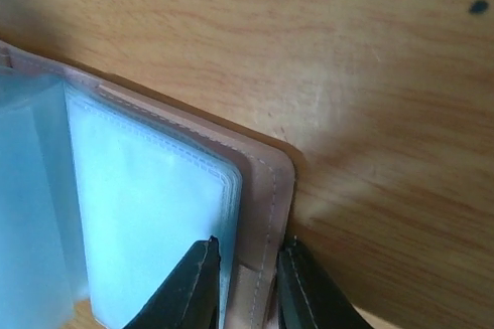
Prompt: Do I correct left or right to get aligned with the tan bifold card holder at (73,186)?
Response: Left.

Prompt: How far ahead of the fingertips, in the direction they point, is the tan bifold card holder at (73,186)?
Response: Roughly 3.4 cm.

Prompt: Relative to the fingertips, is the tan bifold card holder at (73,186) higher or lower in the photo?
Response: Higher.

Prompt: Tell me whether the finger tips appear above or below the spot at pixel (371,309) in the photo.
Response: Above.

